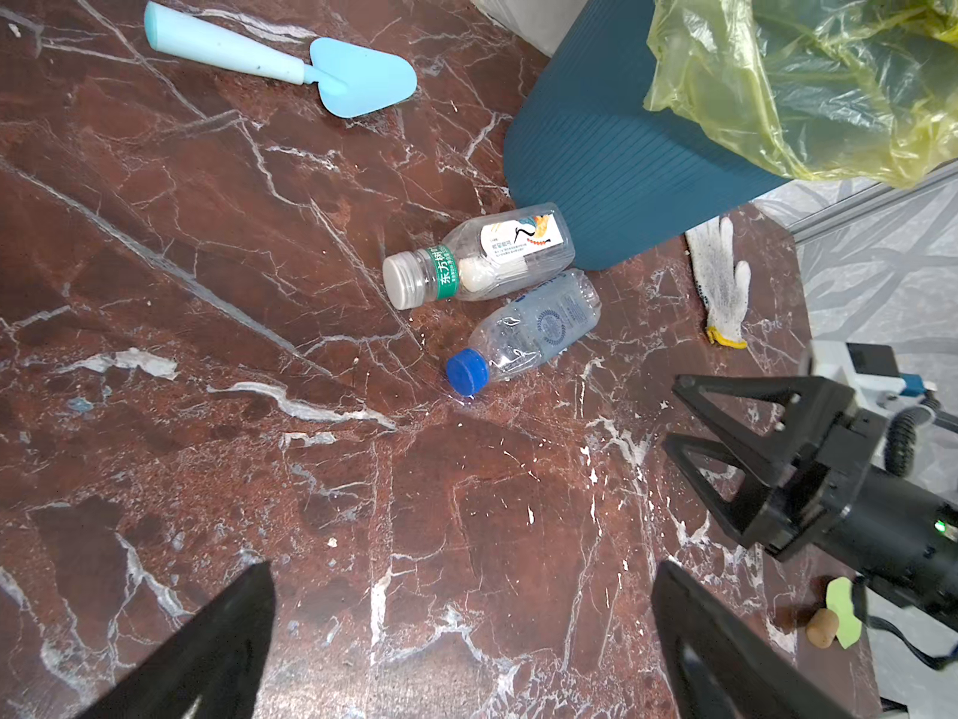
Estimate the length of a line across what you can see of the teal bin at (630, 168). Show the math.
Physical size: about 18.6 cm
Edge pixels: (551, 60), (682, 232)
Size in the image = sqrt((682 - 551)^2 + (232 - 60)^2) = 216 px
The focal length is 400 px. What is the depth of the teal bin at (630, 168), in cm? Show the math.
Distance from the camera = focal length * physical size / size in the image = 400 * 18.6 / 216 = 34.4 cm
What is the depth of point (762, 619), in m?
0.461
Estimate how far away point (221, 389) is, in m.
0.261
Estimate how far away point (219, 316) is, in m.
0.271
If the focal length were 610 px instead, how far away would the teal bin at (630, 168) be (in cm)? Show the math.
Distance from the camera = focal length * physical size / size in the image = 610 * 18.6 / 216 = 52.5 cm
